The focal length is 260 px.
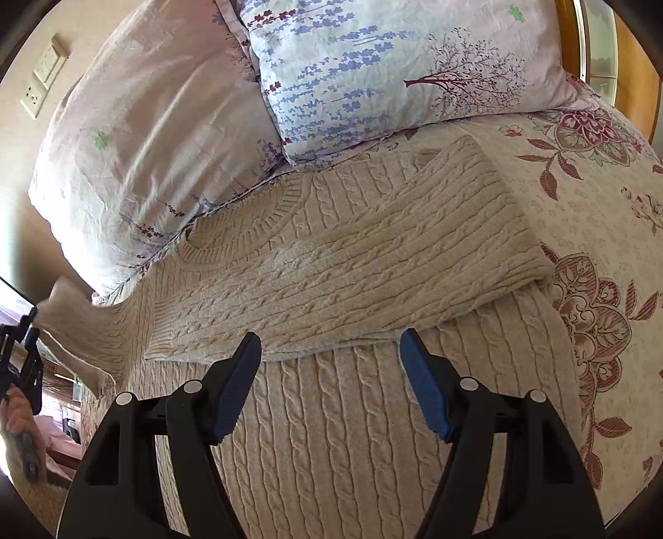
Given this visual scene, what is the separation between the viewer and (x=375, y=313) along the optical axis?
6.34 inches

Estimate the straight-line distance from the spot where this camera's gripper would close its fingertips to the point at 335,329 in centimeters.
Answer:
3.9

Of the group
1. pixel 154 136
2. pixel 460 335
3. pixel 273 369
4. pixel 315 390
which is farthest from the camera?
pixel 154 136

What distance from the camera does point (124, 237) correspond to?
0.917ft

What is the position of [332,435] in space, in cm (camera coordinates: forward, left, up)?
(13.4, -0.1, -10.2)

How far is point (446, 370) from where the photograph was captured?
0.08 meters

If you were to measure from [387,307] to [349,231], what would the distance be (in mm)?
73

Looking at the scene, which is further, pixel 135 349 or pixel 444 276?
pixel 135 349

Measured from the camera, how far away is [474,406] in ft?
0.20

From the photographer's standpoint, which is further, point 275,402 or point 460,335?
point 275,402

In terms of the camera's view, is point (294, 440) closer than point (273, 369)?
Yes

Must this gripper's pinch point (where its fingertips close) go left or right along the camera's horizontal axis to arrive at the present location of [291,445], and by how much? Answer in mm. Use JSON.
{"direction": "left", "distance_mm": 28}

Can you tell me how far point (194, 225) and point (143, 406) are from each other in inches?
11.57

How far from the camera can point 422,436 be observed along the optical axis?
11.3 cm

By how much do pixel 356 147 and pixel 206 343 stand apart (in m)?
0.25

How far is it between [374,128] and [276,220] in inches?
5.48

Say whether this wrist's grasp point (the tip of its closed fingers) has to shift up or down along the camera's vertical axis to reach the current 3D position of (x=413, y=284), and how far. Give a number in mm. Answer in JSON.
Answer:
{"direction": "up", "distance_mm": 27}

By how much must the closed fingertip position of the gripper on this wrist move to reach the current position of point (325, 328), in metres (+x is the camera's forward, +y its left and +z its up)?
(0.043, 0.005, -0.004)

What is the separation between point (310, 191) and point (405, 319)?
6.44 inches

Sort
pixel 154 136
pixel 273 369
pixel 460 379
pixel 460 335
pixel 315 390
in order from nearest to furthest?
pixel 460 379, pixel 460 335, pixel 315 390, pixel 273 369, pixel 154 136

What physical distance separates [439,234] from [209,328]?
0.697 feet

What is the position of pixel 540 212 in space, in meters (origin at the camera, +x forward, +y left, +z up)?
(0.147, -0.165, 0.045)

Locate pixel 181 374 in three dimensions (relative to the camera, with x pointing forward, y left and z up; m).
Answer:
(0.208, 0.150, -0.105)

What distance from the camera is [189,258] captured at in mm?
288

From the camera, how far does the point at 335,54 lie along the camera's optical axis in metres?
0.18

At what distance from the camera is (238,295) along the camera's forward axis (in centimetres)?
22.3

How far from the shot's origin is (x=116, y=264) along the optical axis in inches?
12.27
